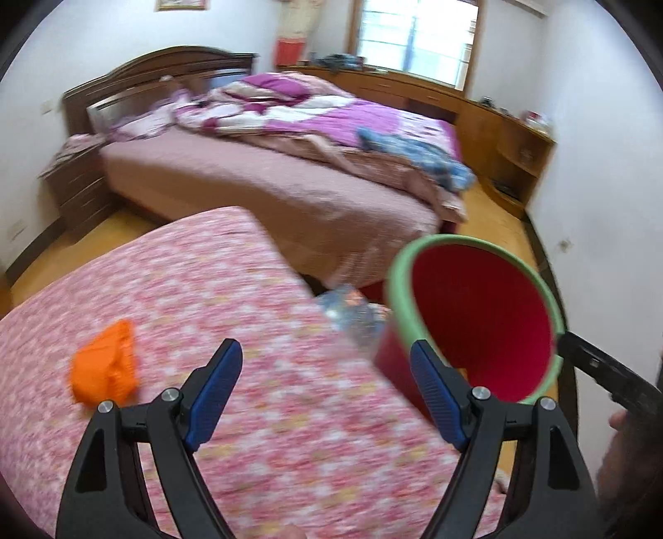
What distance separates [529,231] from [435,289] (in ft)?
6.216

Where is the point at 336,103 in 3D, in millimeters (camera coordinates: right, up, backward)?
(50, 1140, -1428)

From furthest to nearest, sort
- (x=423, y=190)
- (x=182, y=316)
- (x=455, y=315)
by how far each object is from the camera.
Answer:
(x=423, y=190) → (x=455, y=315) → (x=182, y=316)

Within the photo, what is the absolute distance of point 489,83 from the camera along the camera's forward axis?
6.055ft

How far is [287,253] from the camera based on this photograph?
0.774 m

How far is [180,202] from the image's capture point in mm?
861

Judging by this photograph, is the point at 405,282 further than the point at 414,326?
Yes

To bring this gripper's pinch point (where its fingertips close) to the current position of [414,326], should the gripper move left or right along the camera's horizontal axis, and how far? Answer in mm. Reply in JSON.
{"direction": "right", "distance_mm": 73}

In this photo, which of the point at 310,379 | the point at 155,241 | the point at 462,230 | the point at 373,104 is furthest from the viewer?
the point at 373,104

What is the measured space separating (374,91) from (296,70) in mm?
1035

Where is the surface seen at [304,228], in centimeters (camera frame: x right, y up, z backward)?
(-6.5, 12.4, -68.6)

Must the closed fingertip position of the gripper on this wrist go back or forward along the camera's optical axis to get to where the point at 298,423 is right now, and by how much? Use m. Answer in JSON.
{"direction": "forward", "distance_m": 0.033}

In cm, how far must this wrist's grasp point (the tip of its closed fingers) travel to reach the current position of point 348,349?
9.1

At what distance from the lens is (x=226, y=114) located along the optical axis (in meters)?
1.072

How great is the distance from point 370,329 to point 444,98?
2.749m

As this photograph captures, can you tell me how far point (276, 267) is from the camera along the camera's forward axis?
0.277 m

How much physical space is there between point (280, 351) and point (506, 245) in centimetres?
176.0

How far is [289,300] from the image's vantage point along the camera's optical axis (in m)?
0.244

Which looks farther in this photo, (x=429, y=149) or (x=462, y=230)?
(x=462, y=230)

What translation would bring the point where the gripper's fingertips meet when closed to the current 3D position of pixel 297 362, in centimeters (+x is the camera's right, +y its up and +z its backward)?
(-2.5, -3.7, -6.9)

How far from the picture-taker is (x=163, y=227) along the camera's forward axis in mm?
305

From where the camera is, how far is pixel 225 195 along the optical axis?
0.734 meters

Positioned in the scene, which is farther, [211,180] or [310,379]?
[211,180]

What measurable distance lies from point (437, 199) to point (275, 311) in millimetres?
535

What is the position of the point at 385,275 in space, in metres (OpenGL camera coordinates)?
(0.152, -0.003, -0.674)

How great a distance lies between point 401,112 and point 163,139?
1.656 metres

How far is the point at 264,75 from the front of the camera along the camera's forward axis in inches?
47.73
